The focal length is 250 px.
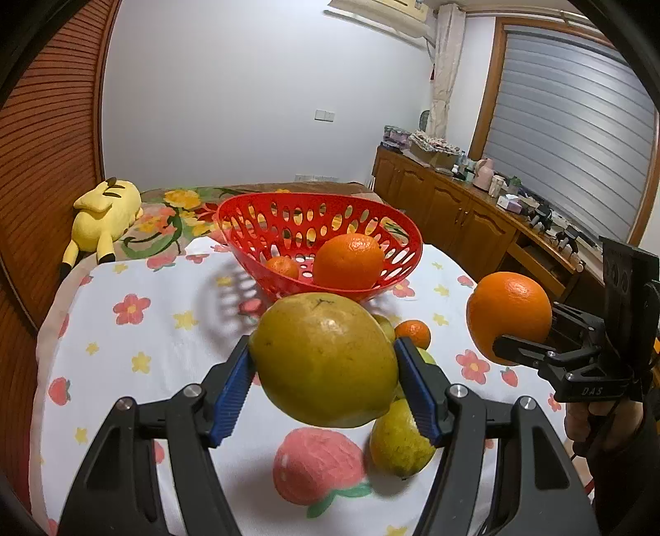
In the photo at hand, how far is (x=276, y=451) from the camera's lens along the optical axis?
0.168 metres

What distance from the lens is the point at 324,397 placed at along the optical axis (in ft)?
0.272

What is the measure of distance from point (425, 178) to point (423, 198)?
0.162 meters

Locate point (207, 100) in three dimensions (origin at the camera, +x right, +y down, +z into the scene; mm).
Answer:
(-914, -1308, 1427)

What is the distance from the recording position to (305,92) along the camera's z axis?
1668mm

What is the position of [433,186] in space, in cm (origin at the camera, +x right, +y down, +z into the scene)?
(76.4, -63.7, 165.9)

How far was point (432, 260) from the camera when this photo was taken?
47.6 centimetres

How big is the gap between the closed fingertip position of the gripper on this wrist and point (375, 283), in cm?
19.0

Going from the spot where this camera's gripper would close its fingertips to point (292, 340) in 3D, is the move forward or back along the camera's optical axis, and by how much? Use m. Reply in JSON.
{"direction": "back", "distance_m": 0.042}

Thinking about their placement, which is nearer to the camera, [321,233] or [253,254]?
[253,254]

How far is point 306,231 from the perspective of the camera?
1.301ft

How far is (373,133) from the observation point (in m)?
2.106

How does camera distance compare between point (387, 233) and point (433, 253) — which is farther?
point (433, 253)

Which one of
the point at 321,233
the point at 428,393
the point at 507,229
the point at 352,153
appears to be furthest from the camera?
the point at 352,153

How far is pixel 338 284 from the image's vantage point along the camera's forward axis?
296 millimetres

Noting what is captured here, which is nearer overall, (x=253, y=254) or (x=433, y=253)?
(x=253, y=254)

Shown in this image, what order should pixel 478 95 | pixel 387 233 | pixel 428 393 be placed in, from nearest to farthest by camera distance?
pixel 428 393
pixel 387 233
pixel 478 95

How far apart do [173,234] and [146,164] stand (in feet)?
4.284

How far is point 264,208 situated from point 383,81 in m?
2.259

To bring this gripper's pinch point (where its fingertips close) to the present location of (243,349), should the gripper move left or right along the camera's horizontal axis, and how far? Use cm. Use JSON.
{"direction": "left", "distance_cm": 3.5}

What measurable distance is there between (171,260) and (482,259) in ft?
5.137

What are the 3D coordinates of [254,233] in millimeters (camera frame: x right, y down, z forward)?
(-103, -56, 341)

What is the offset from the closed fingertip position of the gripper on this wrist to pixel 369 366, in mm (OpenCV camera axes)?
(15, -1, -42)

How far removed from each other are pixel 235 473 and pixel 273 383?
0.137 metres

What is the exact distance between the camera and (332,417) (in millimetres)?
86

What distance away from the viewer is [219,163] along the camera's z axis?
179.9cm

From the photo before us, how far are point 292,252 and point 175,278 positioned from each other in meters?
0.180
